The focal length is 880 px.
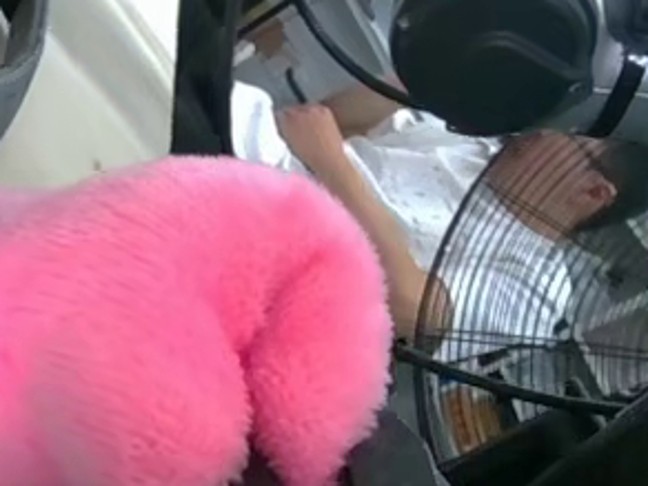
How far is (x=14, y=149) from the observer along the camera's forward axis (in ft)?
0.715

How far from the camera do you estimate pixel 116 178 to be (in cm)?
7.9

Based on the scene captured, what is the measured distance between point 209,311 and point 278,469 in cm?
1.4

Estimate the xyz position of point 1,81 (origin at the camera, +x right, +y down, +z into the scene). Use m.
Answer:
(-0.070, -0.035, 0.186)

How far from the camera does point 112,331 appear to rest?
6.8 centimetres

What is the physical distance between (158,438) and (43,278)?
1.7cm

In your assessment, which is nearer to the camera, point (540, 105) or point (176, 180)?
point (176, 180)

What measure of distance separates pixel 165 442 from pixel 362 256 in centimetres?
2.8

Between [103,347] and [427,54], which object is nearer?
[103,347]

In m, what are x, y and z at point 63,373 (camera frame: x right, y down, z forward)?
(-0.021, 0.010, 0.067)

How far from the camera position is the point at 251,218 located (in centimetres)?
7.8

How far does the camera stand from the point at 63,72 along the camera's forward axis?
0.876 feet

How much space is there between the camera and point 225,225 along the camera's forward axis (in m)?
0.077

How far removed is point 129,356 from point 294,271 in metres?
0.018

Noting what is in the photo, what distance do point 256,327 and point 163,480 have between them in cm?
1.7

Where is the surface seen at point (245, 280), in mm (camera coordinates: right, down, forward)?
(-7, 3, 75)

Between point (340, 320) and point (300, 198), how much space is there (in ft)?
0.043

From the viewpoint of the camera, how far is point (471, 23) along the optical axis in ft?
0.947

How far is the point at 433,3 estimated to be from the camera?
0.944 ft

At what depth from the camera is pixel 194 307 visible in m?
0.072
